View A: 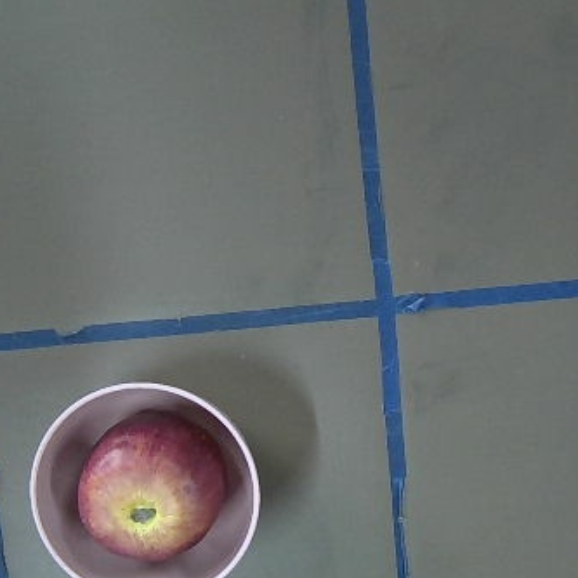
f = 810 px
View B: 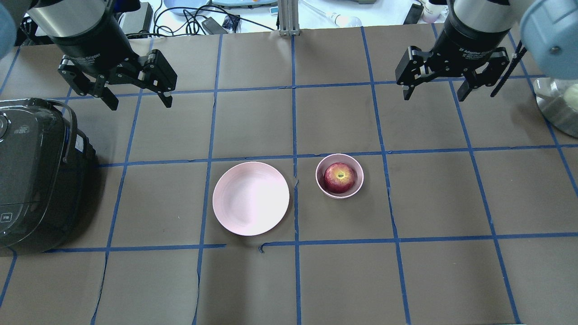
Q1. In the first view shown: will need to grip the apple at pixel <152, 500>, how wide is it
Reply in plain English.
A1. I'd say 2.8 inches.

